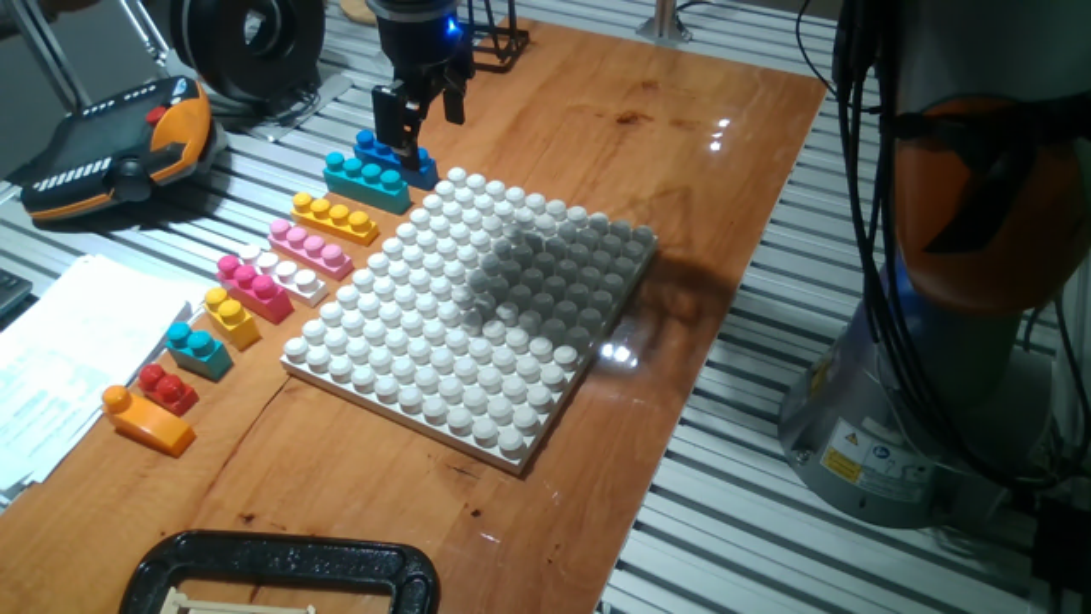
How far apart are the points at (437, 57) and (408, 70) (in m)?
0.031
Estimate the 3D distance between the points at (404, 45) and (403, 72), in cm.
2.9
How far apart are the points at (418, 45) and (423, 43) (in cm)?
0.5
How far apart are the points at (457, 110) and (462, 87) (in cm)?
3.1
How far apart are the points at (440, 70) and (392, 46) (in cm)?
6.5
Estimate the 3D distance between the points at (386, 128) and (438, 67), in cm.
8.2
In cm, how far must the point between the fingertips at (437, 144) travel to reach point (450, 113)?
4.5
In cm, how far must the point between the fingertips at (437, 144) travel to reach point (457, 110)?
4.6
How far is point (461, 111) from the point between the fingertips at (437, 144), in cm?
4.6
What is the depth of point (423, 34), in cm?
70.5
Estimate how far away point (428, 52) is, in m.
0.717
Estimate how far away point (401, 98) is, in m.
0.724
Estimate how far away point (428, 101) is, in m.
0.762
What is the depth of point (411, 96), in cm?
75.1
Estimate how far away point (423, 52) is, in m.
0.716
